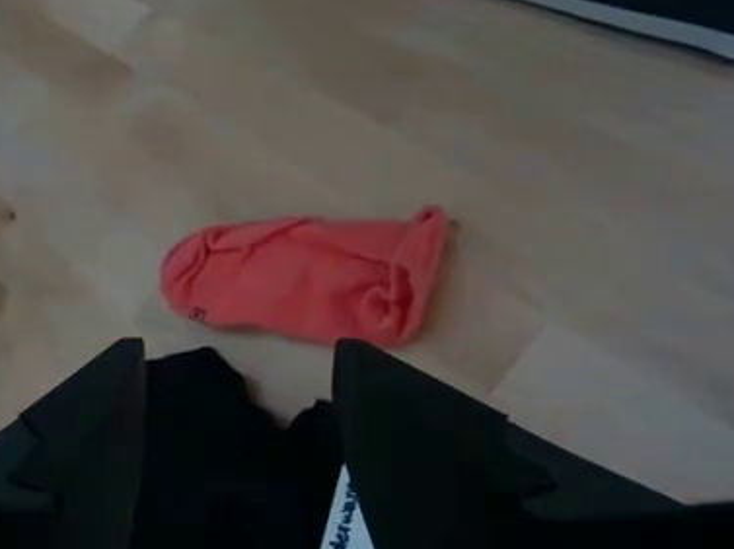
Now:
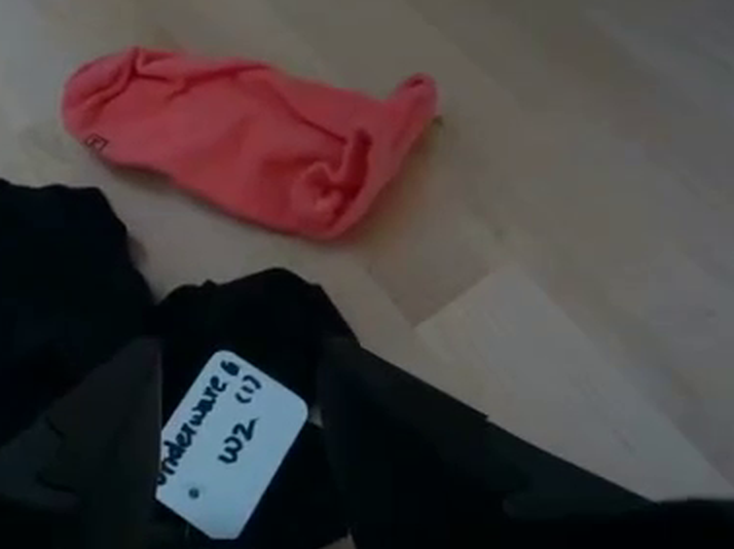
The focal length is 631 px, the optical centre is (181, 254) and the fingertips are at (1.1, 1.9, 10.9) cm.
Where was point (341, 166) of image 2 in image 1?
[391, 286]
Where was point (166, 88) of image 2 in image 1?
[236, 256]
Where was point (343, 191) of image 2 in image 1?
[399, 304]
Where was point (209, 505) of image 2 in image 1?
out of view
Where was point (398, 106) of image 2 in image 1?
[419, 235]
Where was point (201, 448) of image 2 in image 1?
[357, 541]
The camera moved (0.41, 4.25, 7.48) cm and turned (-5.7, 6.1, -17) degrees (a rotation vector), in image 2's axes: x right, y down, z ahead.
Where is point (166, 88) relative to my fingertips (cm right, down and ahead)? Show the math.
Match in image 1: (236, 256)
Lens distortion: small
With the camera's turn undone = (236, 256) rotated by (5.7, -6.1, 17) degrees = (176, 200)
Shift in y = 200 − 88 = 112 px
Pixels from centre = 200 − 254 = -54 px
Depth = (focal length × move down − pixels from centre × move ahead) ÷ shift = (631 × 4.25 − (-54) × 7.48) ÷ 112 = (2681.75 − (-403.92)) ÷ 112 = 3085.67 ÷ 112 = 27.6 cm
Right of the camera = (x − centre x) × depth ÷ focal length = (166 − 181) × 27.6 ÷ 631 = -0.7 cm
Down from the camera = (y − centre y) × depth ÷ focal length = (88 − 254) × 27.6 ÷ 631 = -7.3 cm
From the fingertips = (right, down, depth) − fingertips = (-0.7, -7.3, 27.6) − (1.1, 1.9, 10.9) = (-1.8, -9.2, 16.7) cm
Is that point where the fingertips would close? no
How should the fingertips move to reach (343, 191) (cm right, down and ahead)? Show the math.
Match in image 1: (399, 304)
Lens distortion: small
With the camera's turn undone = (399, 304) rotated by (5.7, -6.1, 17) degrees = (312, 291)
Shift in y = 291 − 191 = 100 px
Pixels from centre = 291 − 254 = 37 px
Depth = (focal length × move down − pixels from centre × move ahead) ÷ shift = (631 × 4.25 − 37 × 7.48) ÷ 100 = (2681.75 − 276.76) ÷ 100 = 2404.99 ÷ 100 = 24.0 cm
Right of the camera = (x − centre x) × depth ÷ focal length = (343 − 181) × 24.0 ÷ 631 = 6.2 cm
Down from the camera = (y − centre y) × depth ÷ focal length = (191 − 254) × 24.0 ÷ 631 = -2.4 cm
From the fingertips = (right, down, depth) − fingertips = (6.2, -2.4, 24.0) − (1.1, 1.9, 10.9) = (5.1, -4.3, 13.1) cm
Is that point where the fingertips would close? no
